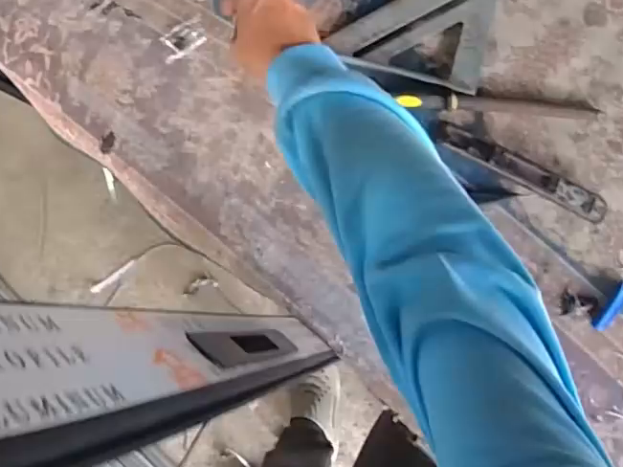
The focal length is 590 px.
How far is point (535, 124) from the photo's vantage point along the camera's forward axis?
0.558 meters

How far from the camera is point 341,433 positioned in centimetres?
131.5

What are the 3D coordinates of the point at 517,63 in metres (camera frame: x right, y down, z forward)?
(0.216, -0.172, 0.562)

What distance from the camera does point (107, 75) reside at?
0.684 m

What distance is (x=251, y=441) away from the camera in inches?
57.74

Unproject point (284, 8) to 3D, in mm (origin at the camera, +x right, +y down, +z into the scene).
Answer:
(-19, -208, 520)

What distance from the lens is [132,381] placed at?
0.190 meters

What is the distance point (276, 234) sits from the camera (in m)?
0.622

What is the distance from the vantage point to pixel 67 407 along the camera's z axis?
147 mm

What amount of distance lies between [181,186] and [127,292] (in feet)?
3.045

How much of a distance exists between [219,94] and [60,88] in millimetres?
232

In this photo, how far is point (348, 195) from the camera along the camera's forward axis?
421 millimetres

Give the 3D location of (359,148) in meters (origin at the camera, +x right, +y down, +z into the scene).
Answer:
(0.035, -0.061, 0.419)

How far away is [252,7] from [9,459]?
0.478 meters

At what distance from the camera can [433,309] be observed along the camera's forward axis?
12.81 inches
